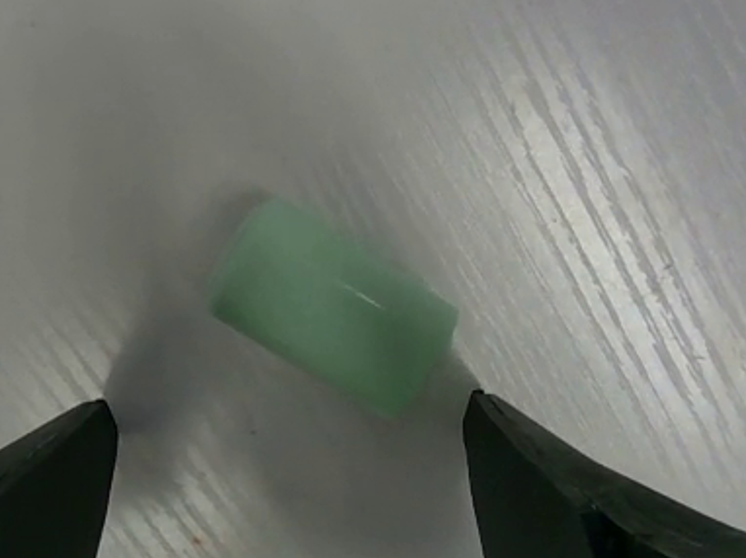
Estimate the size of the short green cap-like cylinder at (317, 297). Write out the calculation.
Real span ≈ 4.2 cm
Endpoints: (231, 247), (434, 367)
Span in pixels = √((434 − 231)² + (367 − 247)²) = 236 px
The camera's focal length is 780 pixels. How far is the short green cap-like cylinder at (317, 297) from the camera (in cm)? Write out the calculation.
Distance from the camera = focal length × real span / span in pixels = 780 × 4.2 / 236 = 13.9 cm
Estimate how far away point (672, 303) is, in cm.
14.4
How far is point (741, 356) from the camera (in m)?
0.15
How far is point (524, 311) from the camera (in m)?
0.15
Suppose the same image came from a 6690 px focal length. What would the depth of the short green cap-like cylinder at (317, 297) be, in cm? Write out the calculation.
Distance from the camera = focal length × real span / span in pixels = 6690 × 4.2 / 236 = 119.1 cm
